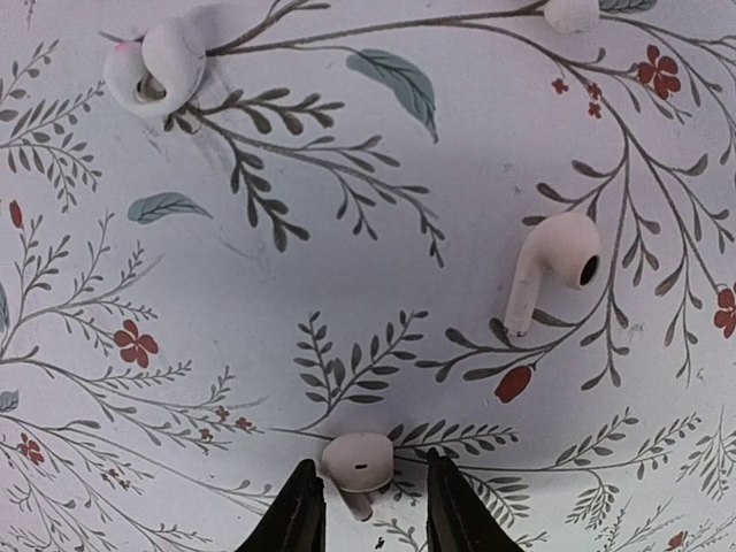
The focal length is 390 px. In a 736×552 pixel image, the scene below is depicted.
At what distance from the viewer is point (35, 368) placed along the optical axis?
0.323ft

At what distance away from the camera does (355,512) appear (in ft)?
0.330

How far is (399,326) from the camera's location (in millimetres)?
91

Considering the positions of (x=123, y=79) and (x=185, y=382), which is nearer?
(x=123, y=79)

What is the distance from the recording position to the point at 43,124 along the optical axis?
0.278ft

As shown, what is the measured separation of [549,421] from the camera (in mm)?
94

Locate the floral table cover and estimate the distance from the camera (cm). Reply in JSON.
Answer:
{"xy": [344, 231], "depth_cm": 8.8}

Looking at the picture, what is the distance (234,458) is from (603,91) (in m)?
0.140

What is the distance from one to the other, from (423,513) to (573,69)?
12.7 cm

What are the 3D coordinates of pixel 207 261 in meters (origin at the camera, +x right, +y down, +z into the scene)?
(-0.039, -0.003, 0.090)

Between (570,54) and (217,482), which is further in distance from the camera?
(217,482)

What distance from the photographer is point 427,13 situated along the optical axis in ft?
0.256

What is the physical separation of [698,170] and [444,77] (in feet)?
0.253

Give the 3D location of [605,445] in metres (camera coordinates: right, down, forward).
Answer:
(0.070, 0.051, 0.095)

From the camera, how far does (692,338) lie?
0.291 feet

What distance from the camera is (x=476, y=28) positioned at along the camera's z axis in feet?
0.257

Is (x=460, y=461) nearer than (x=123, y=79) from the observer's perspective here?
No
